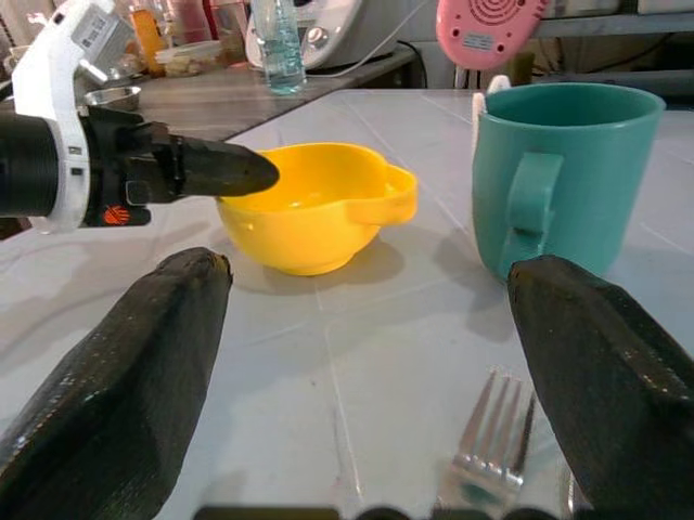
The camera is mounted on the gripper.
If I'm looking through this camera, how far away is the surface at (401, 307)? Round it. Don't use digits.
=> Nine inches.
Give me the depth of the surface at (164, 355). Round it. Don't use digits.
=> Three inches.
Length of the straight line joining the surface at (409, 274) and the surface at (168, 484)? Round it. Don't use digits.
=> Eight inches.
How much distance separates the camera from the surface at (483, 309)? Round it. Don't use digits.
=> Nine inches.
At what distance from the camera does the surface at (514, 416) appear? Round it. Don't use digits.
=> Seven inches.
